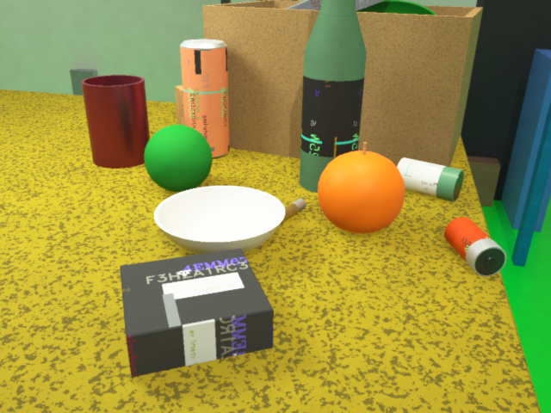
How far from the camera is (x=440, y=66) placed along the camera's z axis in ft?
1.669

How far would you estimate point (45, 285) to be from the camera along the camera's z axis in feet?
1.173

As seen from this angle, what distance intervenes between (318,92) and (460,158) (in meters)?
0.244

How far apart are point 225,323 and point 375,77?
35.6 centimetres

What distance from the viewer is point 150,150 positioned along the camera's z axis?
1.578 ft

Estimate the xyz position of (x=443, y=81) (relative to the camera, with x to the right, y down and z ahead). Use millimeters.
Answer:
(173, -129, 513)

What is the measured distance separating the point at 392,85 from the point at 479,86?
7.626 ft

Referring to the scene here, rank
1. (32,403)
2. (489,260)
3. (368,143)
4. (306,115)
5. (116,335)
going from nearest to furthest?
1. (32,403)
2. (116,335)
3. (489,260)
4. (306,115)
5. (368,143)

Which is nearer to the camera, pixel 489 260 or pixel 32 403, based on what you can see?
pixel 32 403

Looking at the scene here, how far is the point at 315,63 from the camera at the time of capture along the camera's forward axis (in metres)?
0.467

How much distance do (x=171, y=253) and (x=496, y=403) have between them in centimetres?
25.1

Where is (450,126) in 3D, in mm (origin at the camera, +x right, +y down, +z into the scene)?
(185, -85, 527)

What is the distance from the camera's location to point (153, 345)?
27.2 centimetres

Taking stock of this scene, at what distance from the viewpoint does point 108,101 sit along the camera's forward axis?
21.25 inches

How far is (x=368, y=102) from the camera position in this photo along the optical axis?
1.811ft

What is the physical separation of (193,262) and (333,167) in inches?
5.91

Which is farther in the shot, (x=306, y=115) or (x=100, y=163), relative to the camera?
(x=100, y=163)

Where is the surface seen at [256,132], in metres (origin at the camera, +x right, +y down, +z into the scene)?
(-0.024, -0.093, 0.622)

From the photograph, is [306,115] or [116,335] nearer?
[116,335]

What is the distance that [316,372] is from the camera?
28.3 centimetres

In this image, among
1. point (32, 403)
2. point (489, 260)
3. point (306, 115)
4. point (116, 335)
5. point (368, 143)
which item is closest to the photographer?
point (32, 403)

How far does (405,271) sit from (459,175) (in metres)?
0.153

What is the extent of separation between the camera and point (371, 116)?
557mm
